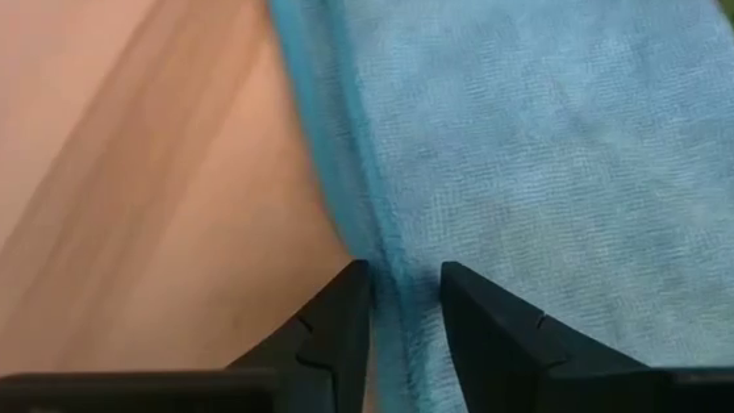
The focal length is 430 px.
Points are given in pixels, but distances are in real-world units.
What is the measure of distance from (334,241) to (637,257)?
0.089 m

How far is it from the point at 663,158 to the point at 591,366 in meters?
0.103

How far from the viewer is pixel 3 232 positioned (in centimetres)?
9.9

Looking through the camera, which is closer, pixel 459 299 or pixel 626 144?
pixel 459 299

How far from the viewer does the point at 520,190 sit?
12.3 cm

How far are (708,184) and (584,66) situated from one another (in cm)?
5.4

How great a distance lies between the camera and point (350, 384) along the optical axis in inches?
2.67

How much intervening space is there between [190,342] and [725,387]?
0.098 metres

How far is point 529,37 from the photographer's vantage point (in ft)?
0.440

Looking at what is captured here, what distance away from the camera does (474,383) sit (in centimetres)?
8.4

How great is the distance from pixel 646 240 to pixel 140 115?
0.146 m

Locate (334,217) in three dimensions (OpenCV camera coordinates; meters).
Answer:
(-0.008, 0.003, 0.113)

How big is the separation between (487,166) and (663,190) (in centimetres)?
5.7

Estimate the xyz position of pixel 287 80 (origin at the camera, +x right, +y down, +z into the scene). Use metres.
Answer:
(-0.022, -0.035, 0.120)

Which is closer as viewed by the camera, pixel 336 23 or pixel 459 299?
pixel 459 299

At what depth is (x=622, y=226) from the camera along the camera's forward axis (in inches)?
4.89

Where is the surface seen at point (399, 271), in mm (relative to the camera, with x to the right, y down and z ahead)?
(8, 17, 110)

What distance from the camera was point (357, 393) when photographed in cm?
7.8

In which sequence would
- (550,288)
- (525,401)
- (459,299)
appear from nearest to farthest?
(525,401) < (459,299) < (550,288)

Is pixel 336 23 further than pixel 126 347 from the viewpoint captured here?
Yes

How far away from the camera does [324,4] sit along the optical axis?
126mm

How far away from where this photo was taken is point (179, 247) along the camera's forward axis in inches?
4.13

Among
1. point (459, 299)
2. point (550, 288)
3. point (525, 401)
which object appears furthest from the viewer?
point (550, 288)
